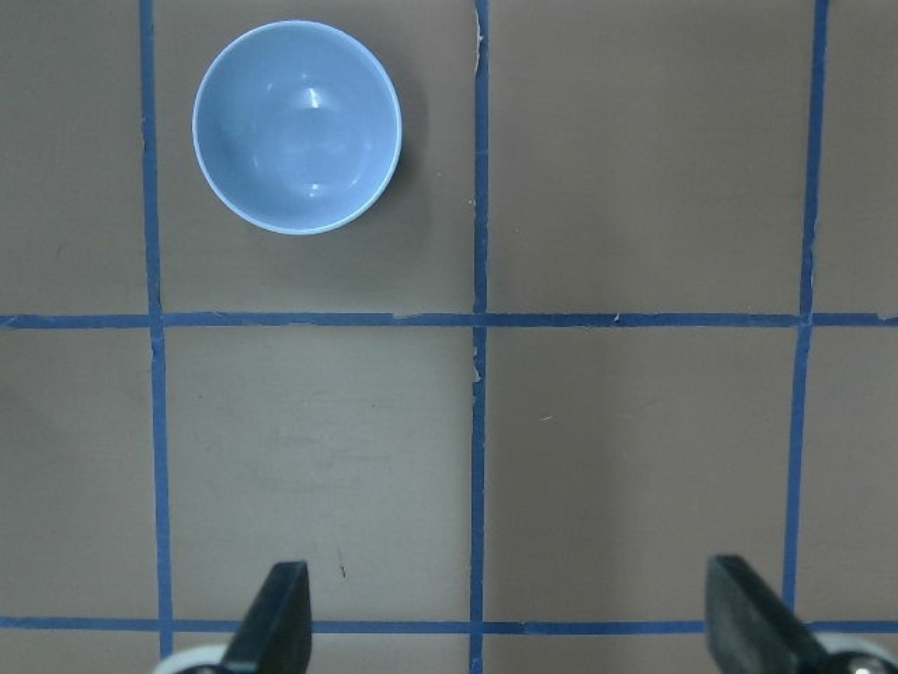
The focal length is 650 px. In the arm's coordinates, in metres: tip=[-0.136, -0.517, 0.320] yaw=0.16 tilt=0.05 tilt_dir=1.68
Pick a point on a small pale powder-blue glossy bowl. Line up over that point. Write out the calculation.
Small pale powder-blue glossy bowl: pixel (298, 118)
Spot straight below the gripper: (472, 389)
Error right in the image ≈ -0.120 m
Error up in the image ≈ 0.200 m
Image right, in the arm's axes = (cos(yaw), sin(yaw)) = (cos(0.16), sin(0.16)) = (0.987, 0.159)
Image up, in the arm's axes = (-sin(yaw), cos(yaw)) = (-0.159, 0.987)
Move = error right · image right + error up · image up = -0.120 · (0.987, 0.159) + 0.200 · (-0.159, 0.987) = (-0.150, 0.178) m
Goal = tip + move = (-0.136, -0.517) + (-0.150, 0.178) = (-0.286, -0.339) m
Length of the move = √((-0.150)² + 0.178²) = 0.233 m
Lined up already (within 0.02 m)? 0.233 ≥ 0.02, so no
